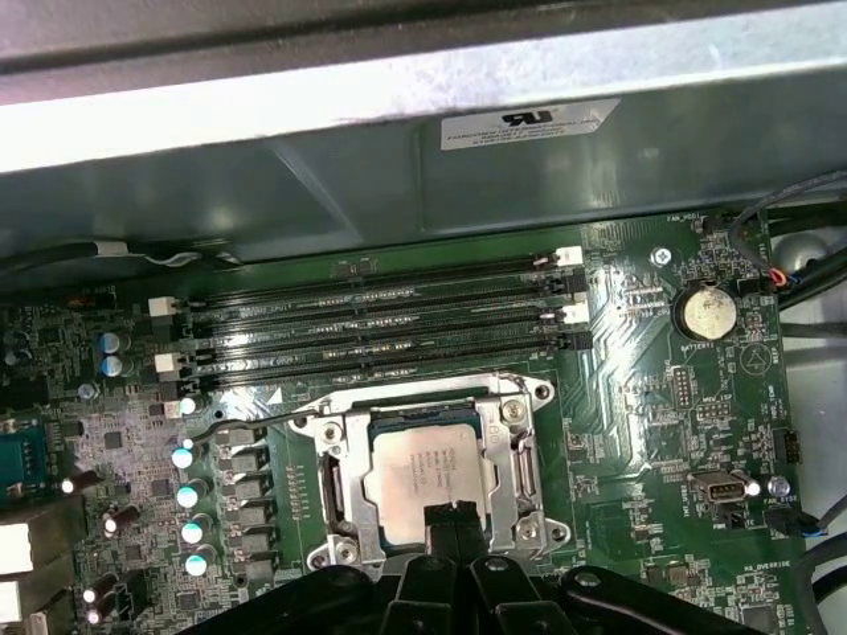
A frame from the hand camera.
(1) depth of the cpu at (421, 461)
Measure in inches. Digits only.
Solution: 7.7
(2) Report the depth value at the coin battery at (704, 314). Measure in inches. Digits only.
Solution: 7.8
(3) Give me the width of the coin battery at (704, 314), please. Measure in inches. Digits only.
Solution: 0.9
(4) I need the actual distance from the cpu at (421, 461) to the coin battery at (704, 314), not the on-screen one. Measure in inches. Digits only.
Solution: 4.7
